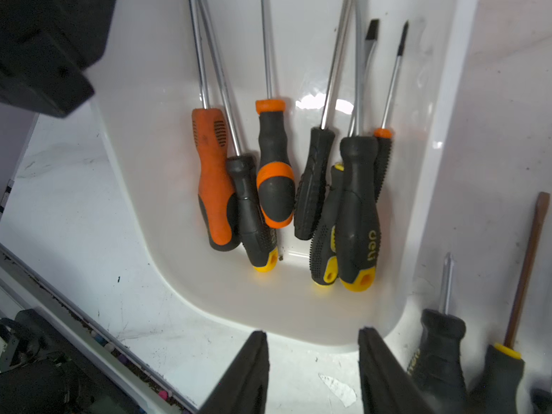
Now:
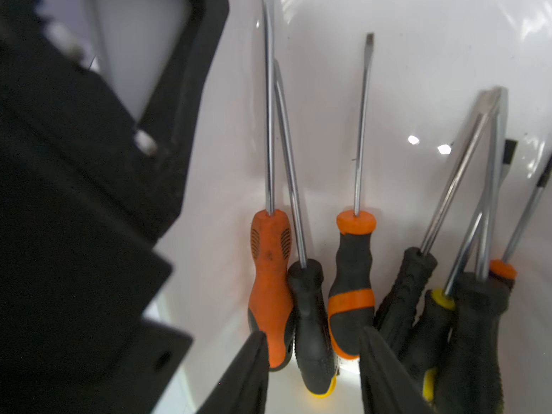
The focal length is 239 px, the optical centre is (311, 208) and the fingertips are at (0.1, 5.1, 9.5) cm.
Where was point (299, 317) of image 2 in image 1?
[238, 198]
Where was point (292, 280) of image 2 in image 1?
[228, 163]
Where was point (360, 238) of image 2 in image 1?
[274, 116]
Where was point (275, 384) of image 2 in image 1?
[227, 263]
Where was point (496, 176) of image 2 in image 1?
[364, 51]
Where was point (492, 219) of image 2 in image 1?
[362, 85]
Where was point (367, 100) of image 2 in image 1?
[269, 0]
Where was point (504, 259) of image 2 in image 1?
[384, 124]
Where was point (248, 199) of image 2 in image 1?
[189, 101]
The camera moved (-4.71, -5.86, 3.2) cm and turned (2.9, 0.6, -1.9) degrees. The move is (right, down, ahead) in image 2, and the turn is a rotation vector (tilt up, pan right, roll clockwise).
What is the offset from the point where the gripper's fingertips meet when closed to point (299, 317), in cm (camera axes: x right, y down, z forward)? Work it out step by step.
Same point in image 1: (238, 198)
Lens distortion: small
Corrected for the turn = (238, 198) rotated by (-2.9, -0.6, 1.9) degrees = (236, 208)
Parallax in y = 208 − 317 = -109 px
Pixels from centre = 208 − 208 = 0 px
Depth = (focal length × move down − pixels from centre × move ahead) ÷ parallax = (239 × (-5.86) − 0 × 3.2) ÷ (-109) = (-1400.54 − 0) ÷ (-109) = -1400.54 ÷ (-109) = 12.8 cm
Right of the camera ≈ -0.6 cm
Down from the camera ≈ 5.4 cm
From the fingertips = (right, down, depth) − fingertips = (-0.6, 5.4, 12.8) − (0.1, 5.1, 9.5) = (-0.7, 0.3, 3.3) cm
Between the fingers? no
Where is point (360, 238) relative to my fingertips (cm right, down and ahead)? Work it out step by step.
Same point in image 1: (274, 116)
Lens distortion: small, but non-square pixels can throw off triangulation
Depth by eye ≈ 11.7 cm
Right of the camera ≈ 2.4 cm
Down from the camera ≈ 1.3 cm
From the fingertips = (right, down, depth) − fingertips = (2.4, 1.3, 11.7) − (0.1, 5.1, 9.5) = (2.3, -3.8, 2.2) cm
Between the fingers? no
